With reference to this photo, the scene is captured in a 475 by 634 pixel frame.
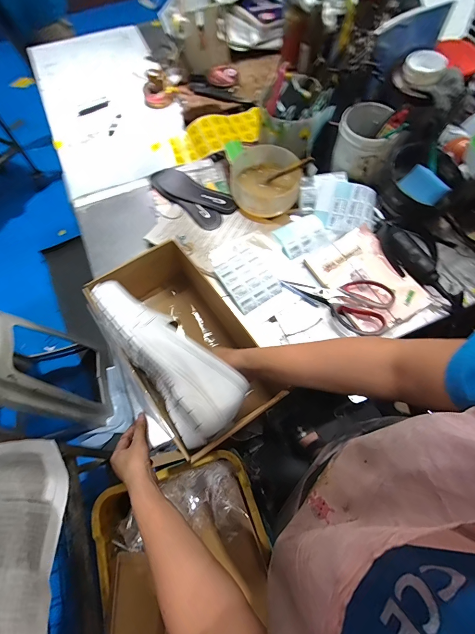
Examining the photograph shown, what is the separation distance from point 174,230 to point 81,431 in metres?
0.906

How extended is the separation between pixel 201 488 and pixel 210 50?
1.199 m

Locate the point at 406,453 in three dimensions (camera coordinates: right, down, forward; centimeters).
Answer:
(12.5, 10.1, 23.0)

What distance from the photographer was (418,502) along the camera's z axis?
0.670 feet

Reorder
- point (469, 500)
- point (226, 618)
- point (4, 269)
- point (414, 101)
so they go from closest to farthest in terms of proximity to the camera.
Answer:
point (469, 500) < point (226, 618) < point (414, 101) < point (4, 269)

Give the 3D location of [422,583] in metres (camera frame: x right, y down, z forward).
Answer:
(0.097, 0.140, 0.164)

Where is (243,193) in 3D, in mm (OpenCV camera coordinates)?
(12, -258, 648)

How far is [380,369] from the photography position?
33.4 cm

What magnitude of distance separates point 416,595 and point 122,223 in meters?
0.733

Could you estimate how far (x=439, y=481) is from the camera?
0.640ft

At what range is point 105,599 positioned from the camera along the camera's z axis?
25.68 inches

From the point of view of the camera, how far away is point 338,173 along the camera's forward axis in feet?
2.222

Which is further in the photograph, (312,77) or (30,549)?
(312,77)

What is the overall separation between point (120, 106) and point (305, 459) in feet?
4.299

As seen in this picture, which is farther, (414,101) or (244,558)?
(244,558)

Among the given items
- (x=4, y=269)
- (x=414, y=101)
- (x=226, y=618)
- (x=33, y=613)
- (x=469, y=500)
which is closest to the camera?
(x=469, y=500)

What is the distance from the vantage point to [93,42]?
3.213ft

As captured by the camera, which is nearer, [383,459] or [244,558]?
[383,459]

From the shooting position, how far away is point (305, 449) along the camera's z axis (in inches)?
45.78

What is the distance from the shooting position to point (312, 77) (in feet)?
2.125

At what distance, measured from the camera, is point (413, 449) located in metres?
0.225

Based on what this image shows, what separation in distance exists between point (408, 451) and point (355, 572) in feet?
0.378

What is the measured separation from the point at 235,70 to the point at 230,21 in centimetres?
14.8
